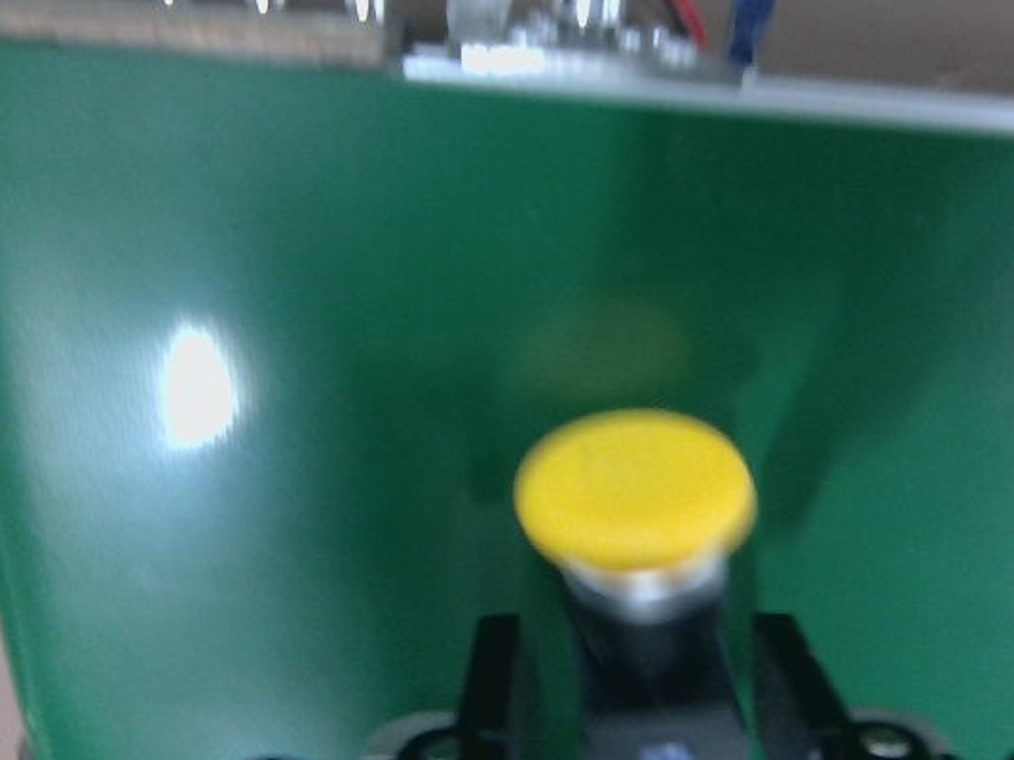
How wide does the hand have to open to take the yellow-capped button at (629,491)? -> 0.039 m
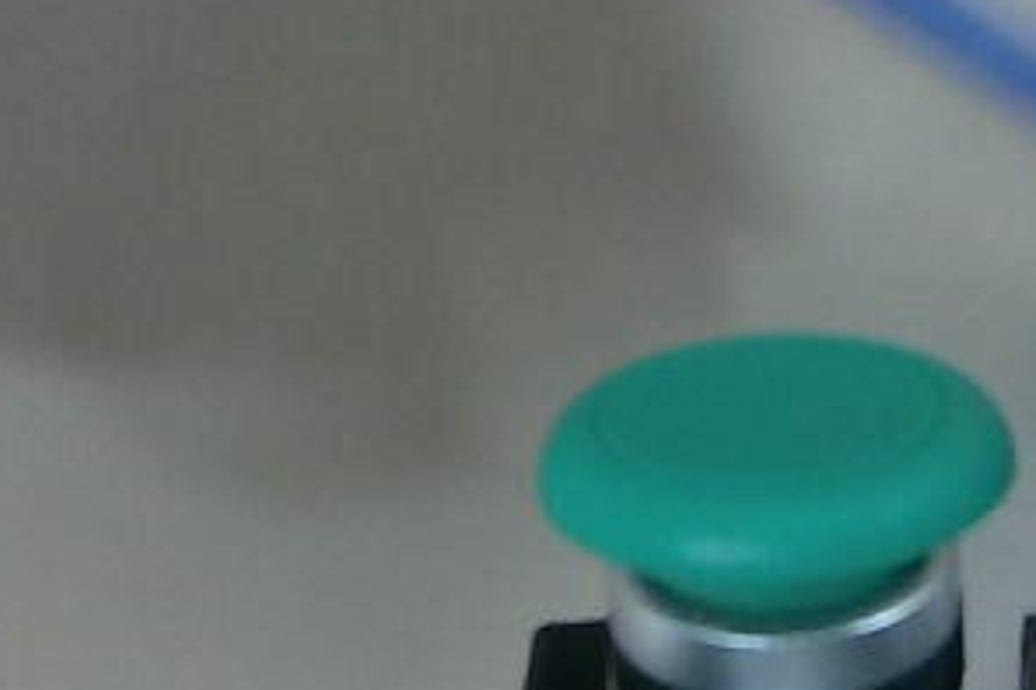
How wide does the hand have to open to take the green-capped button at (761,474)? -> 0.041 m
